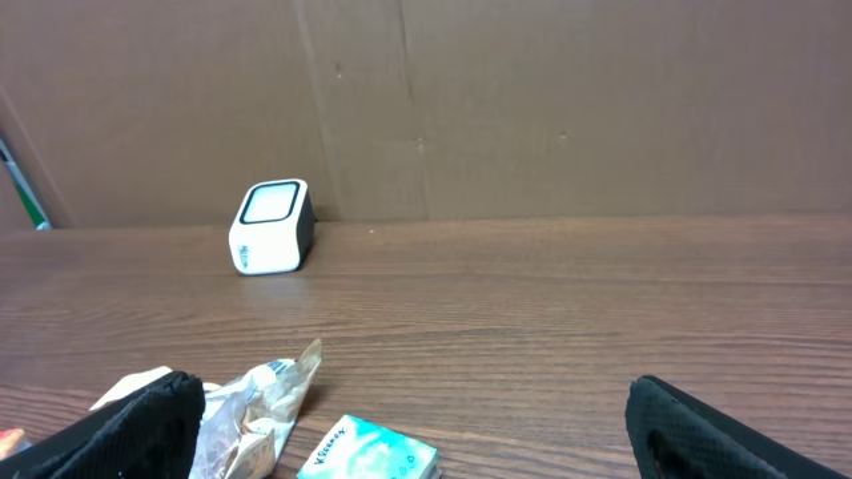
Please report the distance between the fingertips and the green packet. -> Around 7.8 inches, I'd say.
